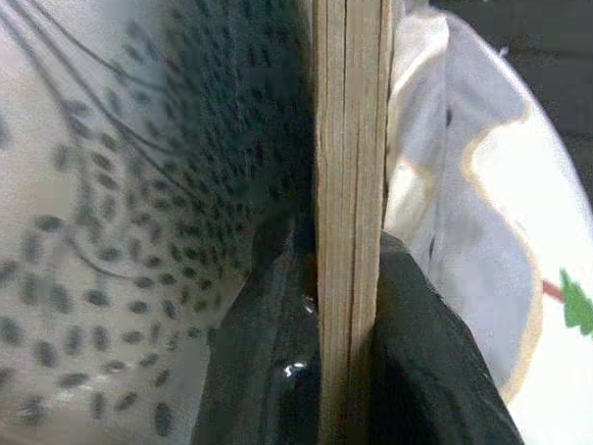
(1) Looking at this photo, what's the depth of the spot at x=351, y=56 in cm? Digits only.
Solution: 6.1
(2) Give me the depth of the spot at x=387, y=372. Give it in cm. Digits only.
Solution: 6.1
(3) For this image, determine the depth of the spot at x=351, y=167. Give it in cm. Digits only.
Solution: 6.2
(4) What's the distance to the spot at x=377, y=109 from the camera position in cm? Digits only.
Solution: 6.2
